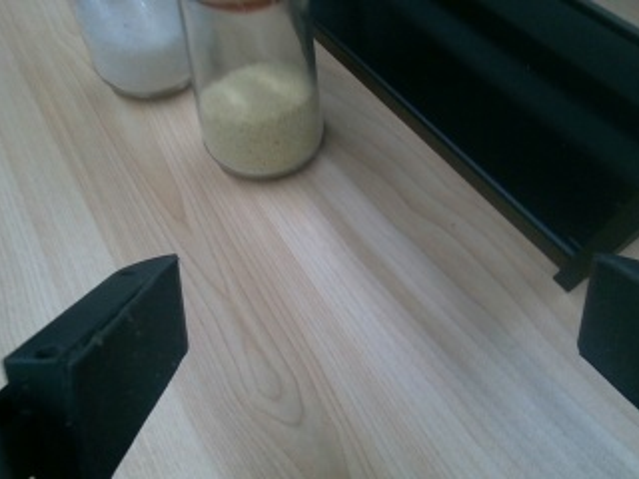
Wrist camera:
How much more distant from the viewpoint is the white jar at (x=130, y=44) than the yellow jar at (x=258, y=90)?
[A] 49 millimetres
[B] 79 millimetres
A
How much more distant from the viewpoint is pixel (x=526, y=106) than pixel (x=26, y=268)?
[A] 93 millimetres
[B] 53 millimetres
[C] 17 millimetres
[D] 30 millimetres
B
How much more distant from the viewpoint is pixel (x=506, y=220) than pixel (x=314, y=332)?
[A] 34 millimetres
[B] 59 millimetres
A
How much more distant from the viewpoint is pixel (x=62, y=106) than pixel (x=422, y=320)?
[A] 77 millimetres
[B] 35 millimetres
A
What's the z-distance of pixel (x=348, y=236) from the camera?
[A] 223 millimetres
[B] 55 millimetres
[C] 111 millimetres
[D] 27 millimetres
A
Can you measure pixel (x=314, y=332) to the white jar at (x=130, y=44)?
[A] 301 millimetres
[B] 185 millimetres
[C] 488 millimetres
B
